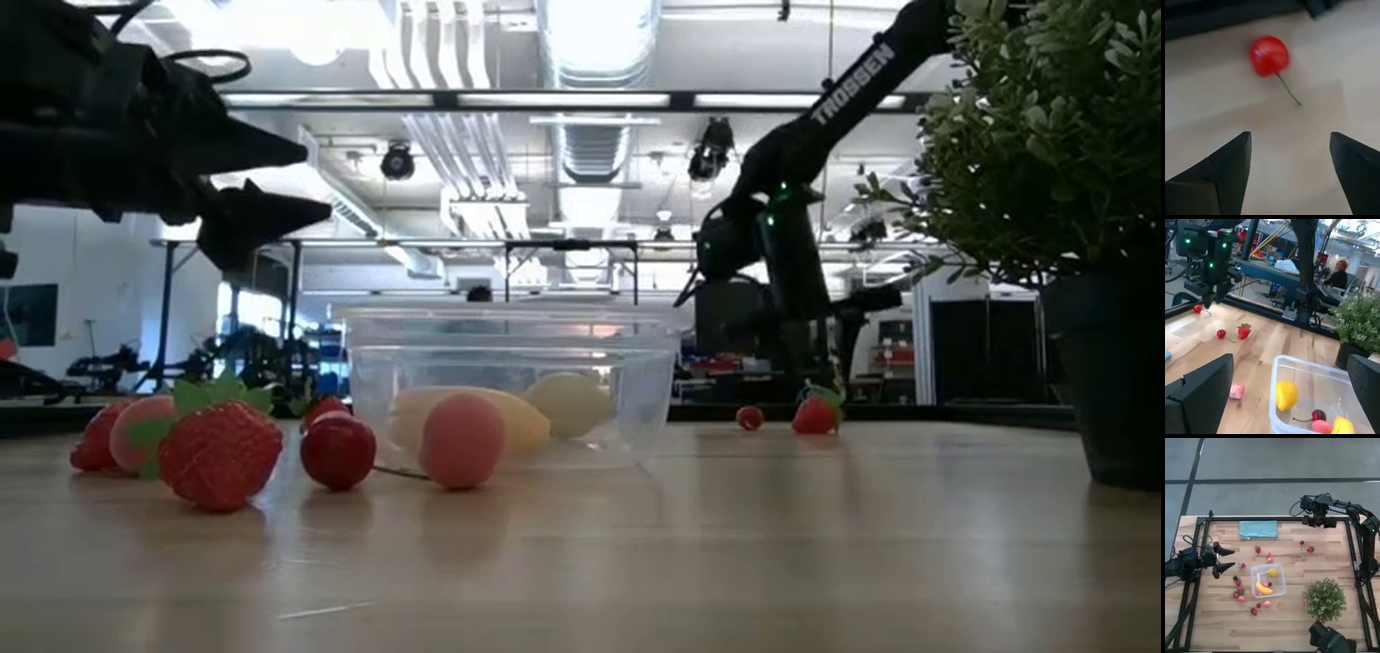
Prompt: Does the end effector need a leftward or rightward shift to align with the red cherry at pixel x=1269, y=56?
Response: Left

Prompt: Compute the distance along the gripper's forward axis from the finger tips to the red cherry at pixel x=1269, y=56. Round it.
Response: Approximately 1 inch

